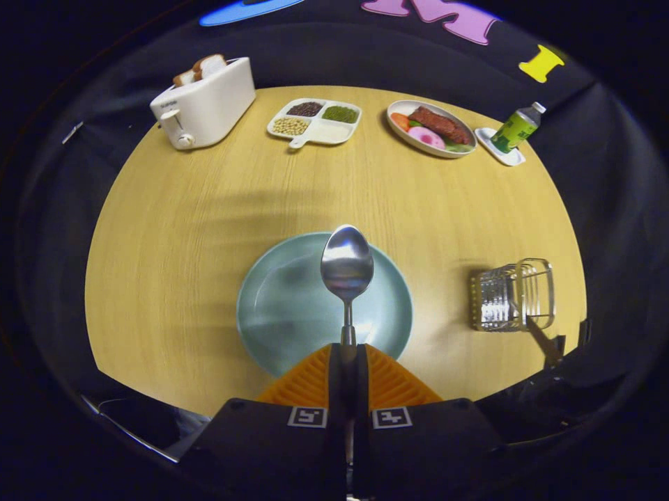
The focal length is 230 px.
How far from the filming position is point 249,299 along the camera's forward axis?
0.246 m

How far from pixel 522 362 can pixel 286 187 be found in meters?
0.524

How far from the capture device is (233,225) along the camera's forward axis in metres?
0.295

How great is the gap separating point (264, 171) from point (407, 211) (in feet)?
0.762

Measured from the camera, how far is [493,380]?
0.240 m

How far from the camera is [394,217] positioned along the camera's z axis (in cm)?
31.7

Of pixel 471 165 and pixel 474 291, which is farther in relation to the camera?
pixel 471 165

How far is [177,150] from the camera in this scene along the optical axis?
1.128 ft

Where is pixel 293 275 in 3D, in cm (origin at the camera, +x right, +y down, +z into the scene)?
(-5.0, 3.3, 26.9)

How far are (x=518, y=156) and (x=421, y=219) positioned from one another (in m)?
0.414

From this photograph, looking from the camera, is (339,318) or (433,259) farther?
(433,259)

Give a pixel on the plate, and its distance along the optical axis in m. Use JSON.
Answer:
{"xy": [281, 306], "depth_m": 0.256}

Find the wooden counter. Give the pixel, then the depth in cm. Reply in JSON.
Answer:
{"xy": [180, 229], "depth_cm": 28.8}

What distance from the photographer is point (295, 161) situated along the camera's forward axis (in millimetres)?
342

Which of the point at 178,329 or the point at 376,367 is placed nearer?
the point at 376,367

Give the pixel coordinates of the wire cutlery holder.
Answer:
[513, 296]

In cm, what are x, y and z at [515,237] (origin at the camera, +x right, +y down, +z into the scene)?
(33.0, -3.2, 32.4)

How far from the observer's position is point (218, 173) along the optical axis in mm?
327

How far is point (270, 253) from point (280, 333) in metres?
0.108

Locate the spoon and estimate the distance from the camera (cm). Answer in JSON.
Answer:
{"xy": [347, 268], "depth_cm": 15.4}

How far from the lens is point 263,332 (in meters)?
0.241
